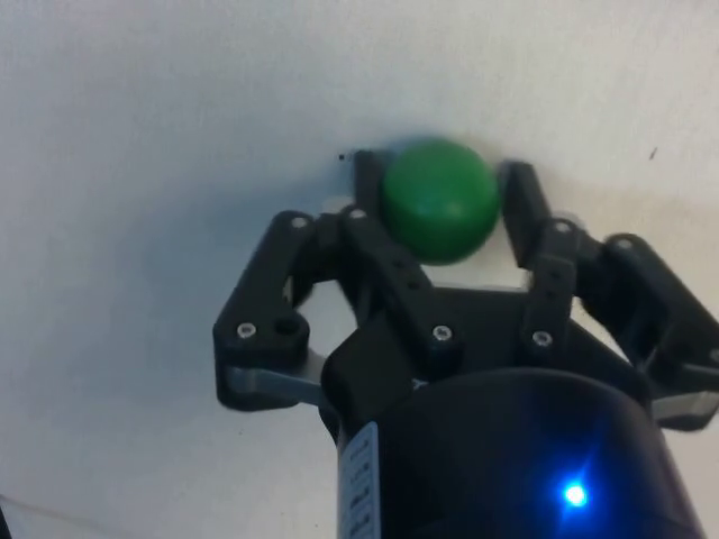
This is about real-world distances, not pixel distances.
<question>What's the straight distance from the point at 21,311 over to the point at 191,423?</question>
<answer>About 10.6 cm</answer>
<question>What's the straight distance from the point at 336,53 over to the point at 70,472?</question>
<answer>About 30.8 cm</answer>
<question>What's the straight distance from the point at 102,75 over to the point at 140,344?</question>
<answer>About 13.8 cm</answer>
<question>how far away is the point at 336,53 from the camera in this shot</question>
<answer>About 22.8 cm</answer>
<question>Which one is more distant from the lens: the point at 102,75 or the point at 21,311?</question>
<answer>The point at 21,311</answer>
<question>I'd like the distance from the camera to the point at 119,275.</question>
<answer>About 29.8 cm</answer>
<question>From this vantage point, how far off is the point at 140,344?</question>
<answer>About 32.9 cm</answer>
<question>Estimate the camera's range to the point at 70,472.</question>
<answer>About 40.8 cm</answer>
